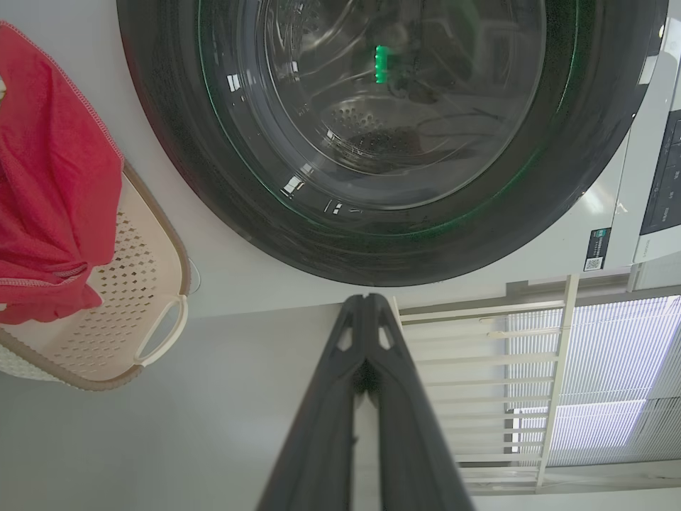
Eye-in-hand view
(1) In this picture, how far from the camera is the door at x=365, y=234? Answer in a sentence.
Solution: The door at x=365, y=234 appears at a camera distance of 423mm.
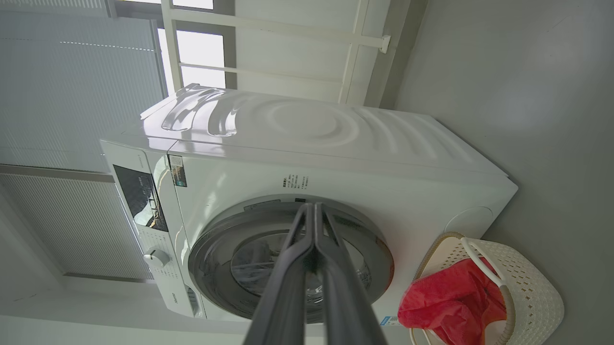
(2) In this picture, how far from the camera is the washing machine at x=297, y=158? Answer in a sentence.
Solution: The washing machine at x=297, y=158 appears at a camera distance of 444mm.
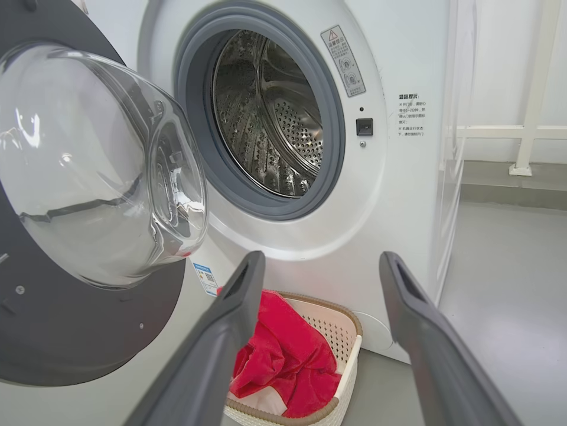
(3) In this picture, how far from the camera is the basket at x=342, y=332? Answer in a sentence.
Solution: The basket at x=342, y=332 appears at a camera distance of 541mm.
